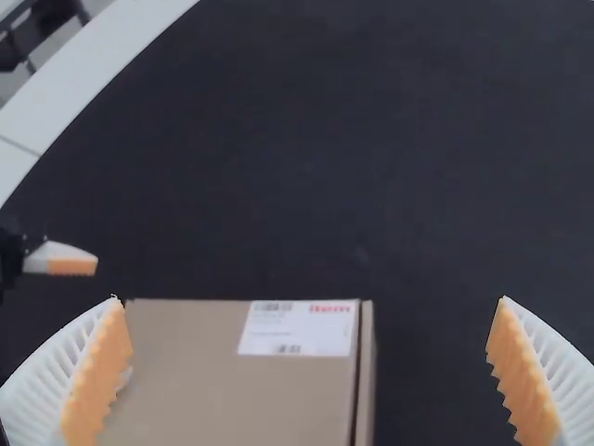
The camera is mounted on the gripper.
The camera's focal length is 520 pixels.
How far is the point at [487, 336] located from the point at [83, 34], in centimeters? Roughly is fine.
89
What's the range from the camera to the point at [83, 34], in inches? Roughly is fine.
34
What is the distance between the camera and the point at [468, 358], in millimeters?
387
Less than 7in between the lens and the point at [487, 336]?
no
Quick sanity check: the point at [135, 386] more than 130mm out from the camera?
yes
